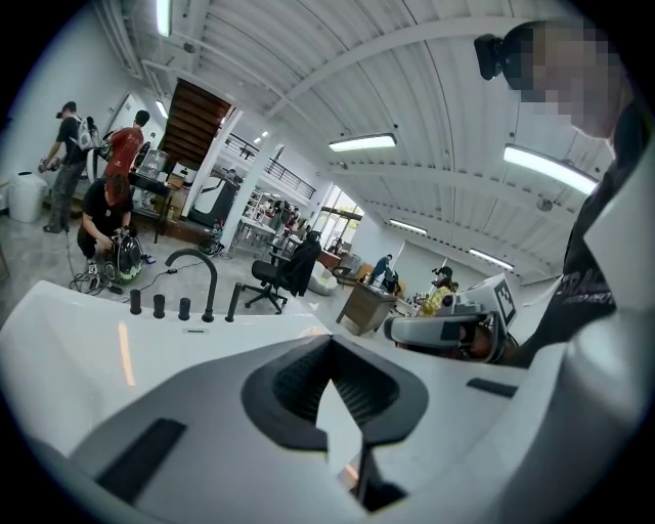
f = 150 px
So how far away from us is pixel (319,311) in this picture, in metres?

2.308 metres

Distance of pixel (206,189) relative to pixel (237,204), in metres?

0.762 metres

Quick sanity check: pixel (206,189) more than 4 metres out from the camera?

No

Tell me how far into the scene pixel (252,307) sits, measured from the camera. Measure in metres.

1.586 metres

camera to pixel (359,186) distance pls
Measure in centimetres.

375.1 centimetres

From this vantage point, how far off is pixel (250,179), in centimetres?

238.9 centimetres

